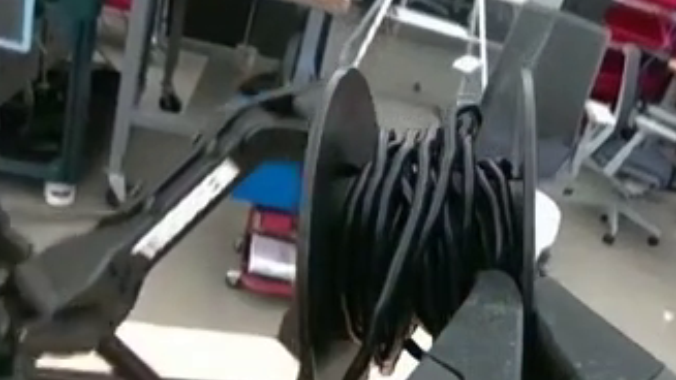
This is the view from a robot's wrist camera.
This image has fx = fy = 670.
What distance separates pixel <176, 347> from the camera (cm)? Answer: 88.9 cm from the camera.
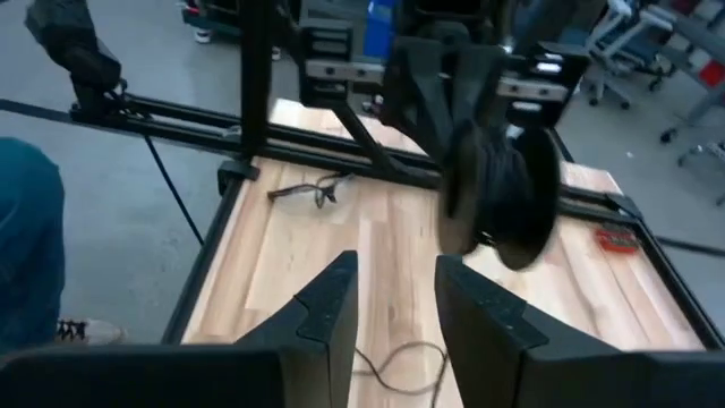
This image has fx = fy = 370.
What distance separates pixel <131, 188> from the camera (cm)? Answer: 142.5 cm from the camera.
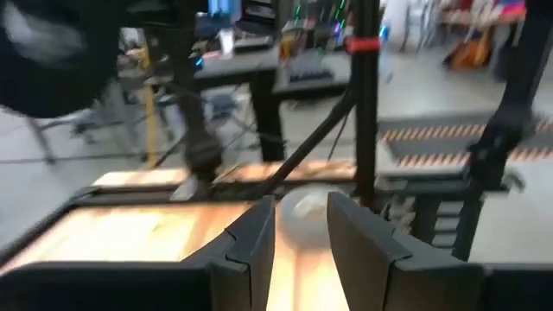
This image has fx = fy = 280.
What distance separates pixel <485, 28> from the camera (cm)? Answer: 366.3 cm from the camera.
